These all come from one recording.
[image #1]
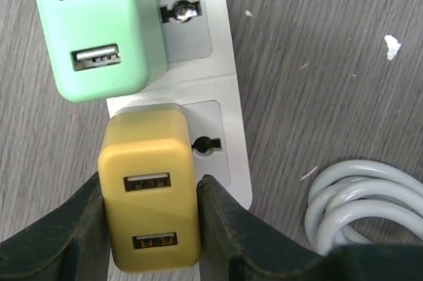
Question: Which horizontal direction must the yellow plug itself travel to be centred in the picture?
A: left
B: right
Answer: B

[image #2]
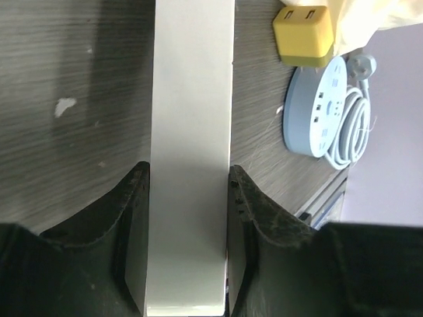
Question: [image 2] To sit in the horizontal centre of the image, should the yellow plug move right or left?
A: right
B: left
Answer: B

